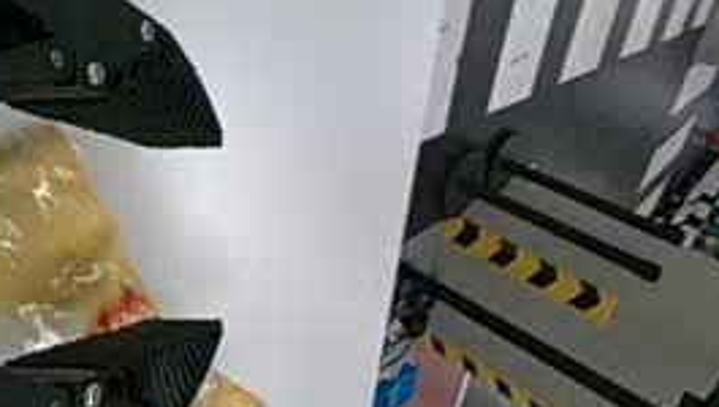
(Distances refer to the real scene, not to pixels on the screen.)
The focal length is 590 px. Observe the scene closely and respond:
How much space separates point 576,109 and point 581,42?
1.786 ft

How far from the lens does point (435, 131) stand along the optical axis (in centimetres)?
217.4

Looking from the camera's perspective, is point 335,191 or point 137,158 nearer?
point 137,158

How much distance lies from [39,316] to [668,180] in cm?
936.0

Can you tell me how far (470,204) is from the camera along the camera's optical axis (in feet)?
8.740

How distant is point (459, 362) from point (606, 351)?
756mm

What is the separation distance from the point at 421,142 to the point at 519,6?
67.6 centimetres

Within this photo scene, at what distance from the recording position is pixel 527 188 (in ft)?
9.961

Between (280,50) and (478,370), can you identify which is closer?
(280,50)

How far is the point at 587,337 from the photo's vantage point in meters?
2.249

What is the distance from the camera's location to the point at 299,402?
1.971 ft

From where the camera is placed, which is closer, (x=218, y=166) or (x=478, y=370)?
(x=218, y=166)

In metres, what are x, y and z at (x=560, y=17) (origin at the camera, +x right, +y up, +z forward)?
(0.906, 0.838, 2.616)

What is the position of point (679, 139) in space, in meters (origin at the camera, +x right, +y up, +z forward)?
(4.141, 0.832, 7.298)

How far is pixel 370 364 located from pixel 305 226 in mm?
283

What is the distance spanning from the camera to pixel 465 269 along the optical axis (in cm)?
256.0

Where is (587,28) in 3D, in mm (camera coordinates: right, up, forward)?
(1157, 889, 2931)

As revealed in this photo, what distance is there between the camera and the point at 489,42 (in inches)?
87.16

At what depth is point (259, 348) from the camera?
49.9cm

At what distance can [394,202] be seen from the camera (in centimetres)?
56.5

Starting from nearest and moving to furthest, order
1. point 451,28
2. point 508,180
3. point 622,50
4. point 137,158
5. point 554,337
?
point 137,158 → point 451,28 → point 554,337 → point 508,180 → point 622,50

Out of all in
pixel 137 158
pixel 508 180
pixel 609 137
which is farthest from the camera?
pixel 609 137

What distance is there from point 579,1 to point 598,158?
189.5 centimetres
